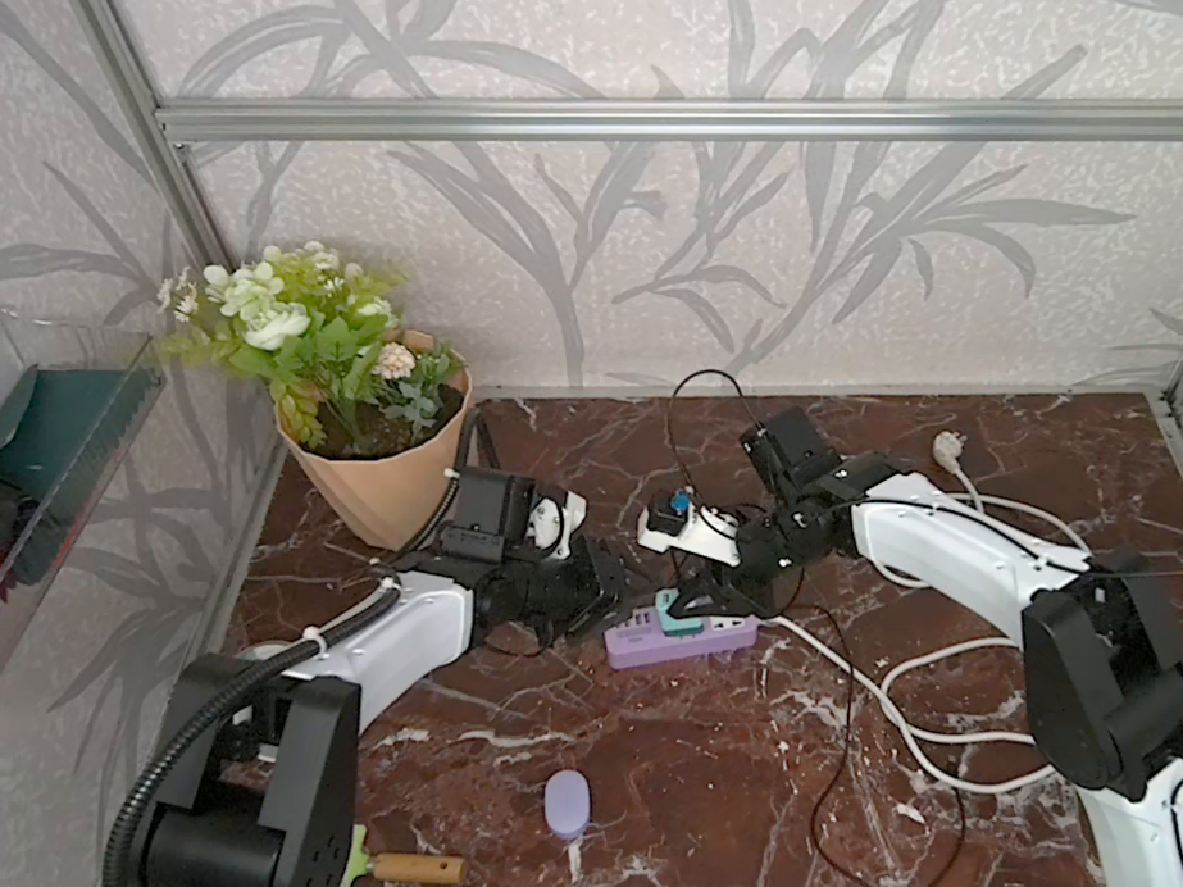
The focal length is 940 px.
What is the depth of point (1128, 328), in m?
1.199
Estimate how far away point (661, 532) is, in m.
0.823
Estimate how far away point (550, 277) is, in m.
1.137
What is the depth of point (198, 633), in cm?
106.5
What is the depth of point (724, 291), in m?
1.161
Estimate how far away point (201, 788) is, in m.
0.475
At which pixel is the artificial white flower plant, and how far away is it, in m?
(317, 327), 0.887 m
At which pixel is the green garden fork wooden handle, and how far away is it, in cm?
(414, 868), 83.2 cm
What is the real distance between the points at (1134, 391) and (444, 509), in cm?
94.2
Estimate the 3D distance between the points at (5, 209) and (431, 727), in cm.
58.7
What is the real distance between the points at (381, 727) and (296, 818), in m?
0.487
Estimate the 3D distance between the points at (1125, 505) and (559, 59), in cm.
80.8
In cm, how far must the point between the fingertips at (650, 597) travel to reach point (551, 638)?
10.8
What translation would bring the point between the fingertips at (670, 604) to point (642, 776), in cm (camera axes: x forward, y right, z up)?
-1.1, -2.7, -16.4
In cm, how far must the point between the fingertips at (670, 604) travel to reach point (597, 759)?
16.7
